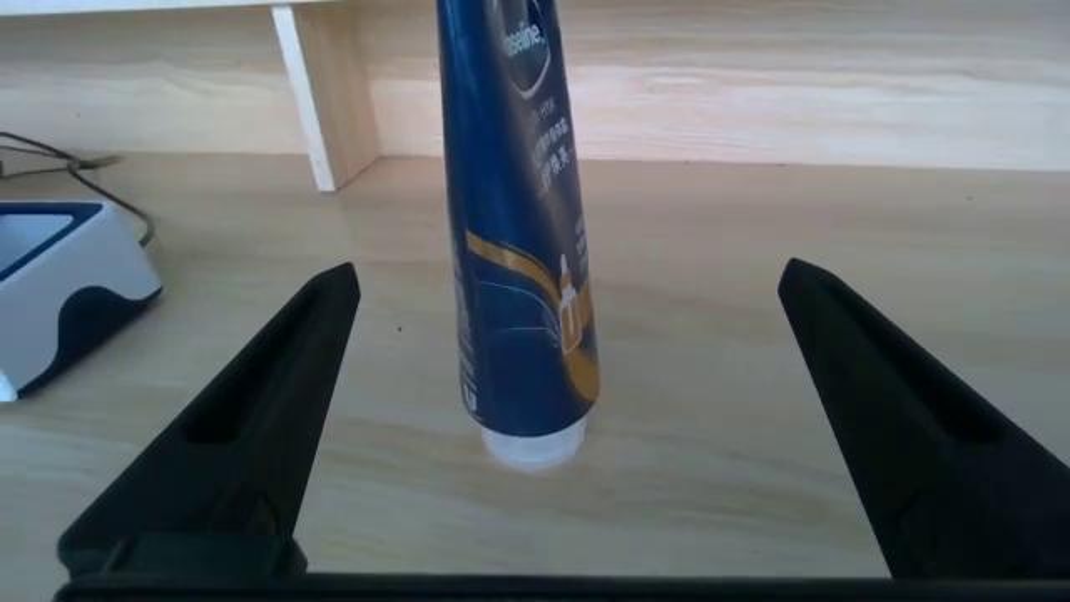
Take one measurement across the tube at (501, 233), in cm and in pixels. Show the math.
Physical size ≈ 4.2 cm
Edges: (451, 237), (586, 228)
Size in pixels = √((586 − 451)² + (237 − 228)²) = 135 px
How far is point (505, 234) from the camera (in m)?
0.150
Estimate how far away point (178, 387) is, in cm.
26.3
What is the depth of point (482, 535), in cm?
19.2
